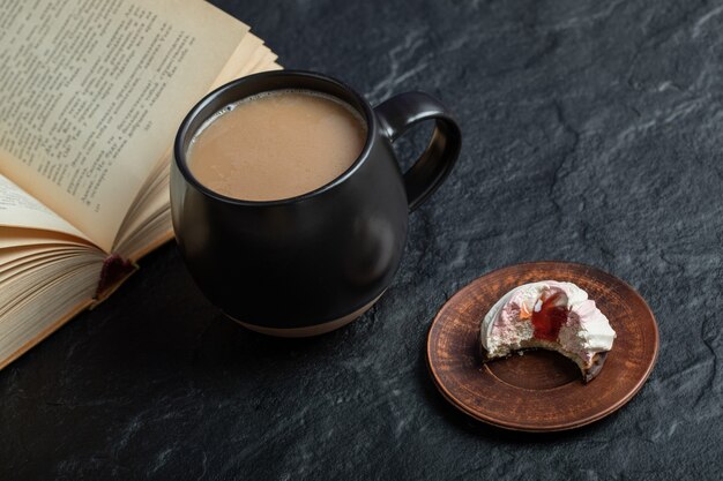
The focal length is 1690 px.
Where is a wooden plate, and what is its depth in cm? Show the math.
Position in the image: (541, 370)
Opposite edges: (430, 363), (656, 345)
Size in pixels = √((656 - 430)² + (363 - 345)²) = 227 px
Actual size ≈ 10.6 cm
Depth = focal length · actual size / size in pixels = 1690 · 10.6 / 227 = 78.9 cm
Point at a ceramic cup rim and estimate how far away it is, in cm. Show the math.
Position in the image: (280, 84)
Opposite edges: (173, 144), (372, 110)
Size in pixels = √((372 - 173)² + (144 - 110)²) = 202 px
Actual size ≈ 9.6 cm
Depth = focal length · actual size / size in pixels = 1690 · 9.6 / 202 = 80.3 cm
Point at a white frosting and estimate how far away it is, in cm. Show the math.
Position in the image: (528, 300)
Opposite edges: (485, 316), (609, 323)
Size in pixels = √((609 - 485)² + (323 - 316)²) = 124 px
Actual size ≈ 5.8 cm
Depth = focal length · actual size / size in pixels = 1690 · 5.8 / 124 = 79.0 cm
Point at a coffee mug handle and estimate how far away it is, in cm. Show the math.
Position in the image: (437, 147)
Opposite edges: (409, 92), (435, 189)
Size in pixels = √((435 - 409)² + (189 - 92)²) = 100 px
Actual size ≈ 5.0 cm
Depth = focal length · actual size / size in pixels = 1690 · 5.0 / 100 = 84.5 cm
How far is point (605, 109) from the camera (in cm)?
94.4
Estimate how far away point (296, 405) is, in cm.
81.8
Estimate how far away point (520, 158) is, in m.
0.926
